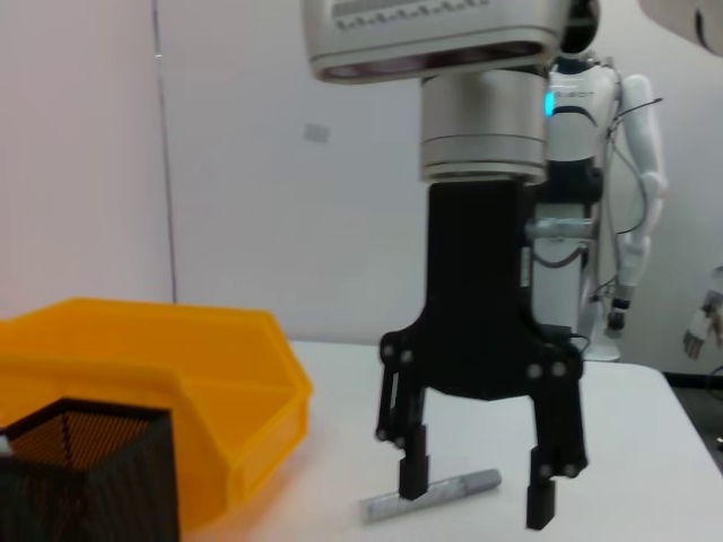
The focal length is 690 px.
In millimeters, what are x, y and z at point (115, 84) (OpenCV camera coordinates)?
(-263, -210, 767)

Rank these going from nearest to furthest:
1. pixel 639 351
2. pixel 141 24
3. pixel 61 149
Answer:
pixel 61 149
pixel 141 24
pixel 639 351

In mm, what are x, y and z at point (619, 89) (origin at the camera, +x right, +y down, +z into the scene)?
(838, -582, 2194)

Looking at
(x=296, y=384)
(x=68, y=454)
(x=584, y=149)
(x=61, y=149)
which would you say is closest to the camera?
(x=68, y=454)

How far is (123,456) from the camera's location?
1.091 feet

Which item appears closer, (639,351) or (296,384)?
(296,384)

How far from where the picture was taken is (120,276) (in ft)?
2.598

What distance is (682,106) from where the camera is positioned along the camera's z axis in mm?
2512

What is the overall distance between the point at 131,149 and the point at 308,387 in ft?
1.373

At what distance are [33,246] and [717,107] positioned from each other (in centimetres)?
251.2

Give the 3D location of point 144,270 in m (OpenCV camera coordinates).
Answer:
(-0.255, -0.004, 0.840)

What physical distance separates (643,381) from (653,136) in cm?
165.4

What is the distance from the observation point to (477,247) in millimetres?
298

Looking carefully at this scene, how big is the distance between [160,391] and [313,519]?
0.140 m

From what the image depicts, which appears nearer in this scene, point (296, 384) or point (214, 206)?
point (296, 384)

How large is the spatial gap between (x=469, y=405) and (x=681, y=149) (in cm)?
225.1

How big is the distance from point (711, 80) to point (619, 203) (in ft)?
1.947

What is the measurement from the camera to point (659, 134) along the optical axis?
216.4 centimetres

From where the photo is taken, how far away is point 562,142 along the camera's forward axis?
227.7cm

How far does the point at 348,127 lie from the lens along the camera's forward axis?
0.824 meters

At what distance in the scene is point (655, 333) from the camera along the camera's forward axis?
8.947 feet

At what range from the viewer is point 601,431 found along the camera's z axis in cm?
60.6

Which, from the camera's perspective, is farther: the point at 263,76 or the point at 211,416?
the point at 263,76
